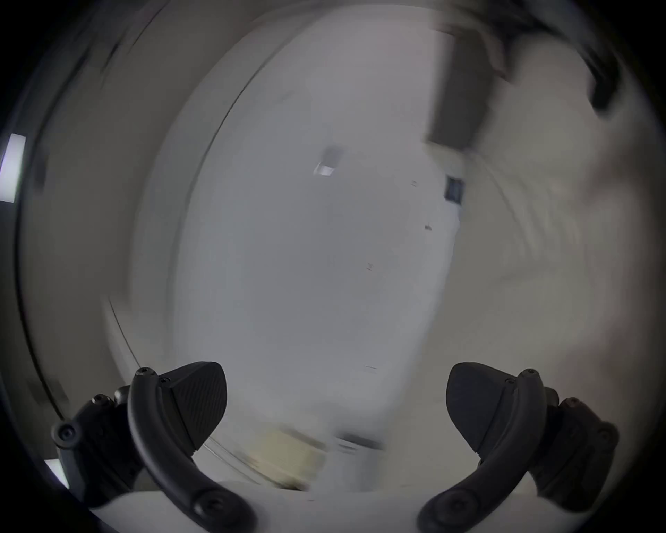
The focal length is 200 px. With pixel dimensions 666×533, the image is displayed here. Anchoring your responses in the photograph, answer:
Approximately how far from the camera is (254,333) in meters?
1.485

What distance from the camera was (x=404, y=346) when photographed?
44.37 inches

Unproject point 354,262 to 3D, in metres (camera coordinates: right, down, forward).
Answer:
(0.134, -0.030, 1.252)

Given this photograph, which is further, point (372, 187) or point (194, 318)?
point (194, 318)

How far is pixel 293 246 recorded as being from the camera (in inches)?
54.72

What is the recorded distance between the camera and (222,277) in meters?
1.613

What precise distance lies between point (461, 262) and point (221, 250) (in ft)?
5.962

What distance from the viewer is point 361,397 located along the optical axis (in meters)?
1.199

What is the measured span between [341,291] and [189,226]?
6.221ft

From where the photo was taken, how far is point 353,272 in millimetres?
1253

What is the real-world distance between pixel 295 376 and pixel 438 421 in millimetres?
1158

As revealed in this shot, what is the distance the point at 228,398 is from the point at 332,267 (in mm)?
1802

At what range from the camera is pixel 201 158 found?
73.45 inches

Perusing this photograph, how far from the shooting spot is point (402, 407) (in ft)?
3.368

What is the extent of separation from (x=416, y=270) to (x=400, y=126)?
1069 mm

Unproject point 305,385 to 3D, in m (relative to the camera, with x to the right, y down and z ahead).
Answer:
(-0.217, 0.907, 1.337)

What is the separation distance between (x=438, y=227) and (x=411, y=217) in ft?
0.601

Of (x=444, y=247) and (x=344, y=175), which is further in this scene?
(x=344, y=175)

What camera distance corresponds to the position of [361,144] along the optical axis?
49.84 inches

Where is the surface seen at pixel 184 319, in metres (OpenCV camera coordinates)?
(-1.745, 0.616, 1.840)

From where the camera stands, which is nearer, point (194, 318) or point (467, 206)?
point (467, 206)

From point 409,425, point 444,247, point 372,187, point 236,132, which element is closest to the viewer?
point 409,425

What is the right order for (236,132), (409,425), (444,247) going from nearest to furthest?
1. (409,425)
2. (444,247)
3. (236,132)
